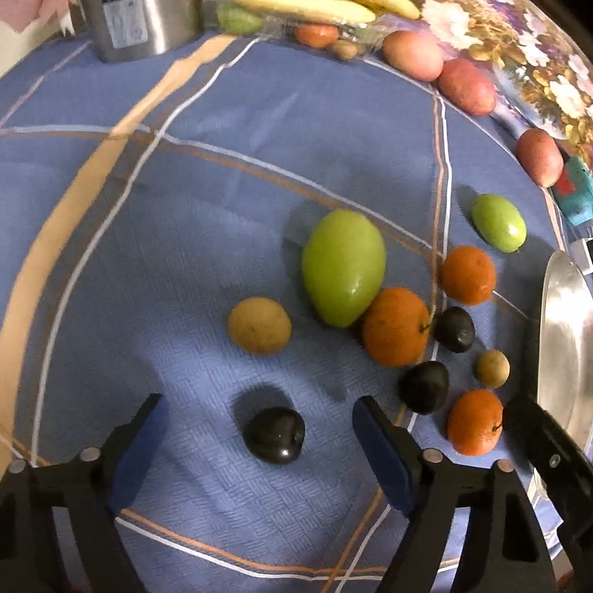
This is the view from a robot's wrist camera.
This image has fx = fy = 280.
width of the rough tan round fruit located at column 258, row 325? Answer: About 2.6 centimeters
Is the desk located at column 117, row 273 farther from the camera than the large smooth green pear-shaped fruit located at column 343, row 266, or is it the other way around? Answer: The desk
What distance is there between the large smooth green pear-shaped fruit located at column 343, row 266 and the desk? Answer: About 10.8 centimeters
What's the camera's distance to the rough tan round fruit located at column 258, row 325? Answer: About 11.0 centimeters
